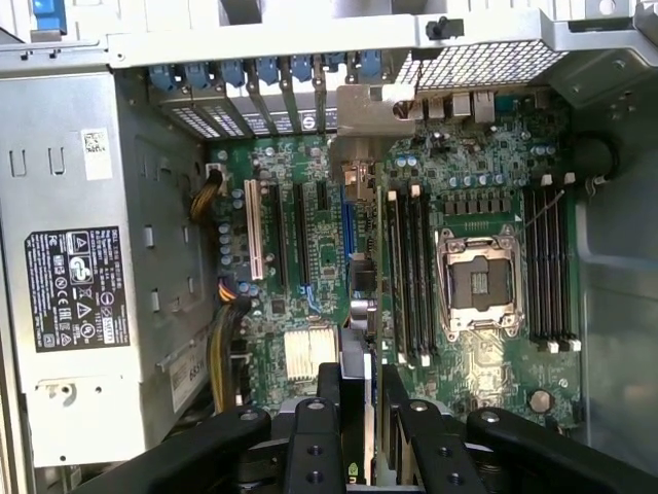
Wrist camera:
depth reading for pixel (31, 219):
0.212 metres
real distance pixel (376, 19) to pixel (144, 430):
0.252 metres
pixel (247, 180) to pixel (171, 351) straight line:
0.153 metres
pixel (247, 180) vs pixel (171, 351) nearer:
pixel (171, 351)
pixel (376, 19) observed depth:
0.204 metres
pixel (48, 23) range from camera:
0.210 metres
